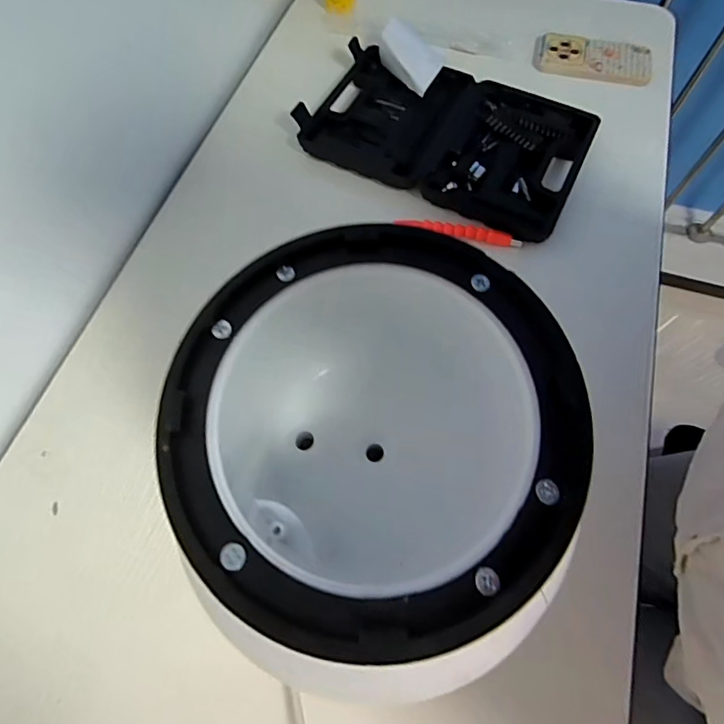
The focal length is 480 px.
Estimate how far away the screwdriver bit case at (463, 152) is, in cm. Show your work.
Opposite edges: (296, 105), (563, 208)
True span parallel to the image plane ≈ 36.9 cm
Apparent span = √((563 − 296)² + (208 − 105)²) = 286 px
Distance from the camera = focal length × true span ÷ apparent span = 480 × 36.9 ÷ 286 = 61.9 cm
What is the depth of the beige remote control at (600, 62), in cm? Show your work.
Opposite edges: (533, 51), (652, 68)
True span parallel to the image plane ≈ 17.3 cm
Apparent span = √((652 − 533)² + (68 − 51)²) = 120 px
Distance from the camera = focal length × true span ÷ apparent span = 480 × 17.3 ÷ 120 = 69.2 cm
